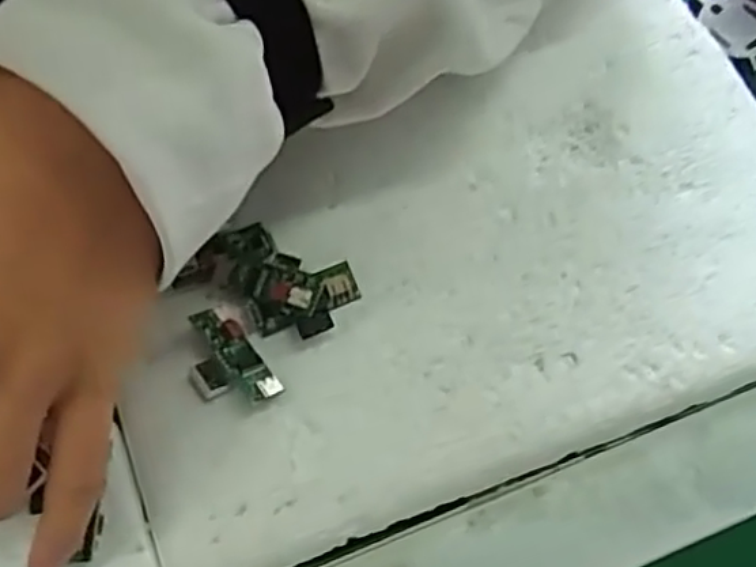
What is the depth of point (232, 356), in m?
0.27
